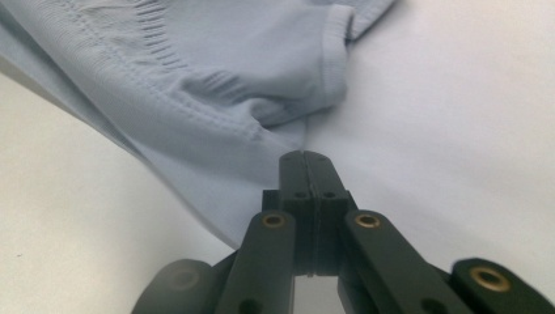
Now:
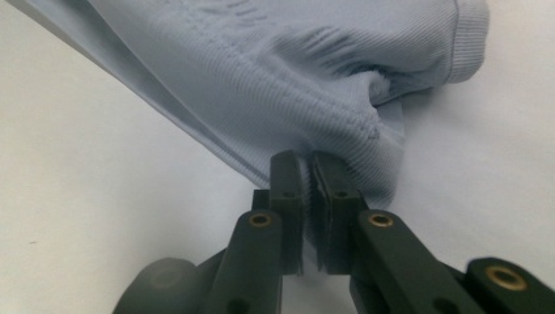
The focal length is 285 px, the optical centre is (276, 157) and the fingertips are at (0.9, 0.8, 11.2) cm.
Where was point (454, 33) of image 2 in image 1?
[321, 69]
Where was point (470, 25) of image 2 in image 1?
[332, 63]
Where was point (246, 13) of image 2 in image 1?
[171, 63]
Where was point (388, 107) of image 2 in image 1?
[290, 125]
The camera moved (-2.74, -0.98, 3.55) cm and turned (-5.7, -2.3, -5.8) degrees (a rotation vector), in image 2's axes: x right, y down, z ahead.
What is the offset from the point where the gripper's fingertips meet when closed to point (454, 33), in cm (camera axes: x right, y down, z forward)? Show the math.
Match in image 1: (321, 69)
Lens distortion: small
Without the rotation = (321, 69) rotated by (5.7, 2.3, 5.8) degrees = (345, 42)
Parallax in x = 345 - 454 = -109 px
Pixels from centre = 345 - 276 = 69 px
Depth = (focal length * move right - pixels from centre * move ahead) / parallax = (285 * (-2.74) - 69 * 3.55) / (-109) = (-780.9 - 244.95) / (-109) = -1025.85 / (-109) = 9.4 cm
Right of the camera = (x - centre x) * depth / focal length = (454 - 276) * 9.4 / 285 = 5.9 cm
Down from the camera = (y - centre y) * depth / focal length = (33 - 157) * 9.4 / 285 = -4.1 cm
Offset = (right, down, depth) - fingertips = (5.9, -4.1, 9.4) - (0.9, 0.8, 11.2) = (5.0, -4.9, -1.8) cm
Would closing now pinch that exact spot? no
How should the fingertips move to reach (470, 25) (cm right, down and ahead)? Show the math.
Match in image 1: (332, 63)
Lens distortion: small
Without the rotation = (332, 63) rotated by (5.7, 2.3, 5.8) degrees = (358, 36)
Parallax in x = 358 - 470 = -112 px
Pixels from centre = 358 - 276 = 82 px
Depth = (focal length * move right - pixels from centre * move ahead) / parallax = (285 * (-2.74) - 82 * 3.55) / (-112) = (-780.9 - 291.1) / (-112) = -1072 / (-112) = 9.6 cm
Right of the camera = (x - centre x) * depth / focal length = (470 - 276) * 9.6 / 285 = 6.5 cm
Down from the camera = (y - centre y) * depth / focal length = (25 - 157) * 9.6 / 285 = -4.4 cm
Offset = (right, down, depth) - fingertips = (6.5, -4.4, 9.6) - (0.9, 0.8, 11.2) = (5.6, -5.2, -1.6) cm
Would closing now pinch that exact spot? no
